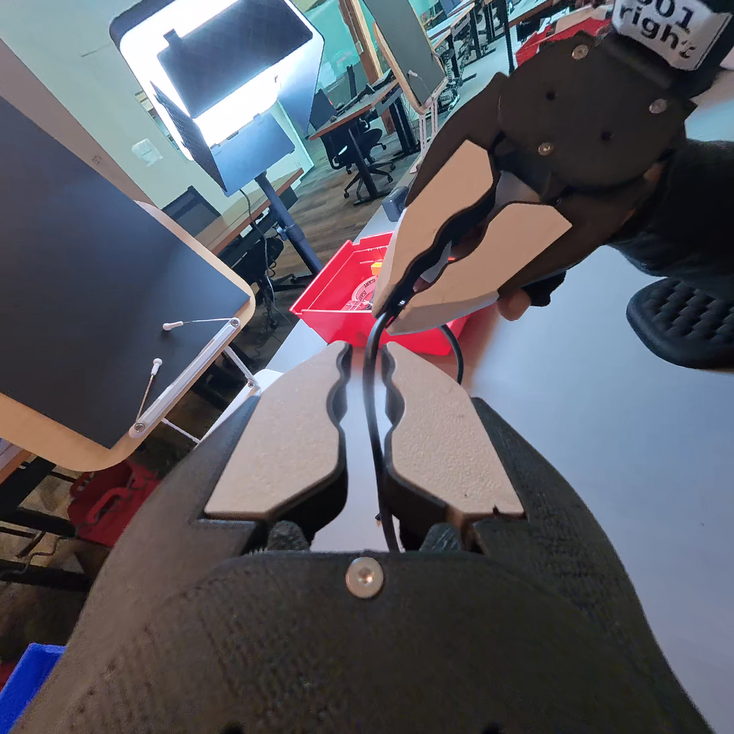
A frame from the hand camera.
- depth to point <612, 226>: 0.130 meters
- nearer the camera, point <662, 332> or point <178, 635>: point <178, 635>
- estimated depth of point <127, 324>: 0.419 meters
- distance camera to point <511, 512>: 0.064 meters
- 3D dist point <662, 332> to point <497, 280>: 0.301 meters
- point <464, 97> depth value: 4.060 meters
